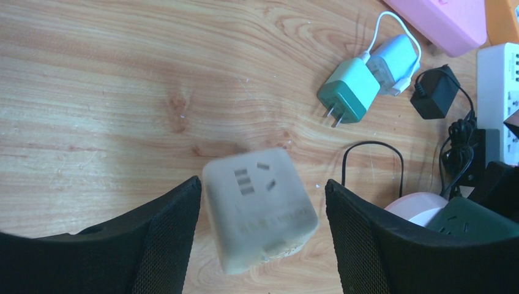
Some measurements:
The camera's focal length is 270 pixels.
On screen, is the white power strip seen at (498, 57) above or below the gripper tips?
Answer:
above
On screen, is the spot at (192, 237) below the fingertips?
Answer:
yes
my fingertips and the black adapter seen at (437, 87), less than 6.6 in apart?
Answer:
no
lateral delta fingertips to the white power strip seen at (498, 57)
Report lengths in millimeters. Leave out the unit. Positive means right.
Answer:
301
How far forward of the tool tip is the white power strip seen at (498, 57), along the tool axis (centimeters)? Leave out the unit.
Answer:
23
